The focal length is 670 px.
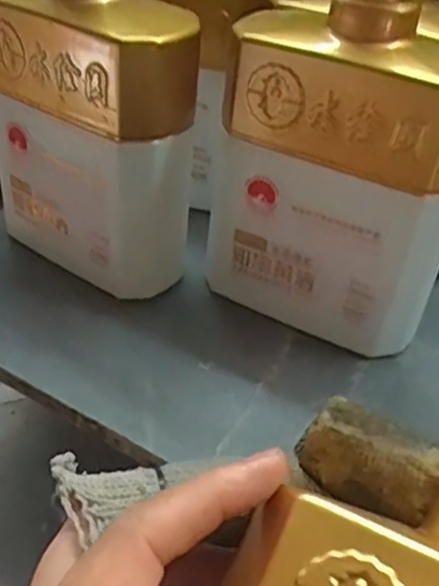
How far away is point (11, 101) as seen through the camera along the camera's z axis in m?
0.324

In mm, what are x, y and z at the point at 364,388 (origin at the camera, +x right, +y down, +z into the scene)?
(69, 45, 320)

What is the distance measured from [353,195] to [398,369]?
3.69 inches

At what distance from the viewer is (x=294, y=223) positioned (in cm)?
31.3

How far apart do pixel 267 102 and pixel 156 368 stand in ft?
0.438

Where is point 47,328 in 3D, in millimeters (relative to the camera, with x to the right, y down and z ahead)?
(-90, 19, 345)

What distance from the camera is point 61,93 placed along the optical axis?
0.974ft

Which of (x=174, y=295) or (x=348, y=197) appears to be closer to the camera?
(x=348, y=197)

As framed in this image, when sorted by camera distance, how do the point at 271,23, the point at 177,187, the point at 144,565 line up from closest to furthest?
the point at 144,565 < the point at 271,23 < the point at 177,187

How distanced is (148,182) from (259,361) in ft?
0.333

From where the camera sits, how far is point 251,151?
1.005 feet

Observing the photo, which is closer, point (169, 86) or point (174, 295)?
point (169, 86)

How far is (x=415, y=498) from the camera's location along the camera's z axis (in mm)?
190

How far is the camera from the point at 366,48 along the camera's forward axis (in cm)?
27.2

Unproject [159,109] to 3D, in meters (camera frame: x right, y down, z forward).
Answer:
(-0.026, -0.080, 0.295)

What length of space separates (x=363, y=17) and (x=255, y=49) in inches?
1.71

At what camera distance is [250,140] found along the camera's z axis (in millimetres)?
304

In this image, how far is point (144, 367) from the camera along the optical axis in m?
0.325

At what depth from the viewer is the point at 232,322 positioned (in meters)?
0.349

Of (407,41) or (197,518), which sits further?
(407,41)

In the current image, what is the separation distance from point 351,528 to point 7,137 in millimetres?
263

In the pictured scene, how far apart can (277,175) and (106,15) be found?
102 millimetres

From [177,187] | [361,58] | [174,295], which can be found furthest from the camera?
[174,295]
